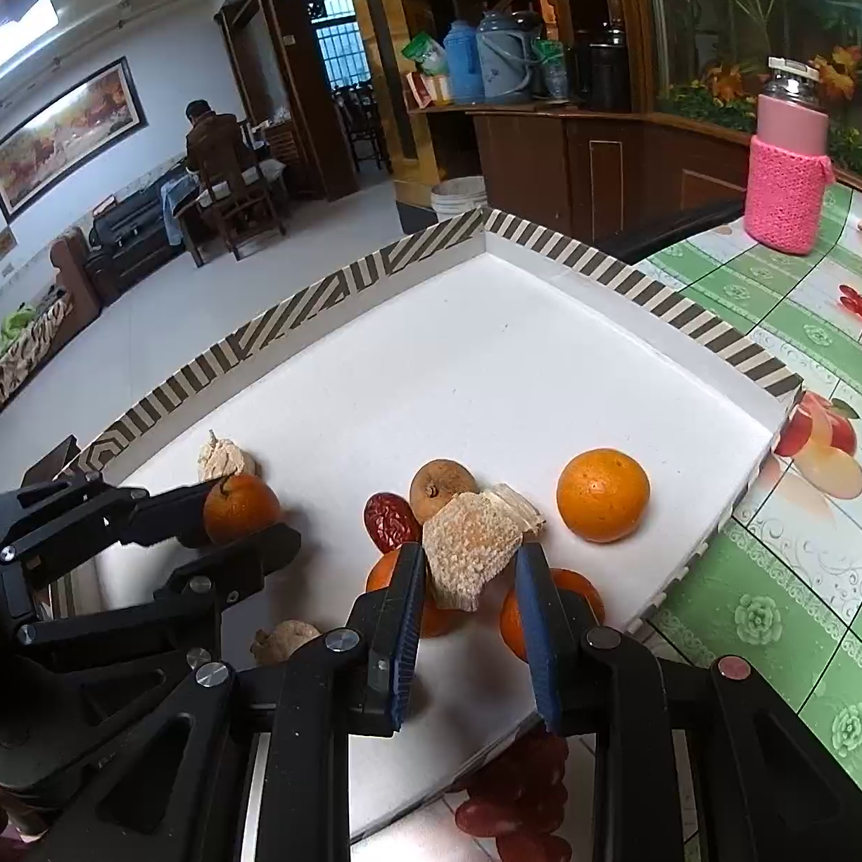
(1) With y measured upward from the image's bottom edge, is the y of the pink bottle at pixel (796, 205) greater than the y of the beige crumbly chunk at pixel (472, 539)?
A. yes
B. no
Solution: A.
(2) Would the beige crumbly chunk take up more of the picture if it were relocated to the pink bottle at pixel (796, 205)'s position?
A. no
B. yes
Solution: A.
(3) Suppose the robot picks up the beige crumbly chunk, then the pink bottle at pixel (796, 205). Which way does its hand move between the picks, right or left?
A. left
B. right
Solution: B.
(4) For a time-of-flight sensor at the lens, would the pink bottle at pixel (796, 205) or the beige crumbly chunk return its echo later? Pick the pink bottle at pixel (796, 205) or the beige crumbly chunk.
A. the pink bottle
B. the beige crumbly chunk
Solution: A.
(5) Scanning this photo from bottom to top, which do you reach first, the pink bottle at pixel (796, 205) or the beige crumbly chunk?
A. the pink bottle
B. the beige crumbly chunk
Solution: B.
